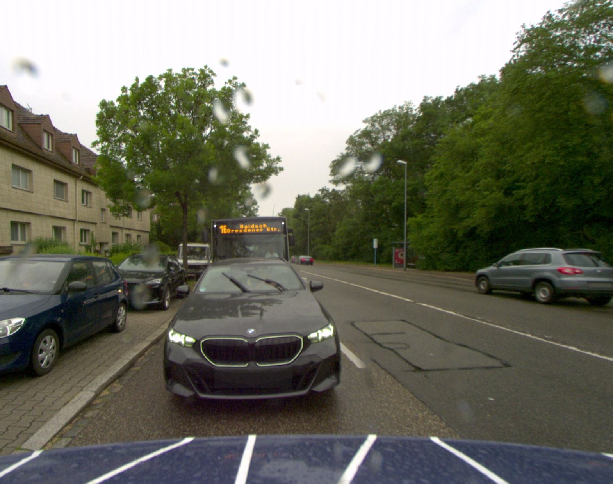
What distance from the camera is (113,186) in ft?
46.0

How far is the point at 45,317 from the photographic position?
398 cm

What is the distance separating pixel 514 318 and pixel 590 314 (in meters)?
2.97

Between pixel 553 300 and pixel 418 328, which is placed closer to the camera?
pixel 418 328

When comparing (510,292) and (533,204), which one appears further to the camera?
(533,204)

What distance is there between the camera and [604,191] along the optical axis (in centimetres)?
1906

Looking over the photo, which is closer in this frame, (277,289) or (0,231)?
(277,289)

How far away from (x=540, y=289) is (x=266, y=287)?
959cm

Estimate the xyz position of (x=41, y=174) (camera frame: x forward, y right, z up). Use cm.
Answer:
(1679, -1390, 356)

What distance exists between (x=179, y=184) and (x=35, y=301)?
29.1 feet

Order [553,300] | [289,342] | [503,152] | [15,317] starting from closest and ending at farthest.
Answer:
[289,342]
[15,317]
[553,300]
[503,152]

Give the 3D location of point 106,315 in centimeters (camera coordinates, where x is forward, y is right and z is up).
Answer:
(556, -344, -126)

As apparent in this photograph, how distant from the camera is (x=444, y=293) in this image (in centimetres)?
1484

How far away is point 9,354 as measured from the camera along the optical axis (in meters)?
3.27

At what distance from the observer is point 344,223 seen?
60.7 metres

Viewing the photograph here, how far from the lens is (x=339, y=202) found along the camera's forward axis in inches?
2640

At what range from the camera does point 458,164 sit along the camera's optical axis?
29361 mm

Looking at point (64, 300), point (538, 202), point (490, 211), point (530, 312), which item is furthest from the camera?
point (490, 211)

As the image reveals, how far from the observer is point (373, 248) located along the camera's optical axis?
50817 mm

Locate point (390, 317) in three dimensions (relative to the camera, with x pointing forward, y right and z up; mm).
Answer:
(9101, 1955, -1876)

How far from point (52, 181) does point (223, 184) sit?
10.9 m

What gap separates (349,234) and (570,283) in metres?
44.9

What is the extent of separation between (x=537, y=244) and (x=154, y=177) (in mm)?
22086
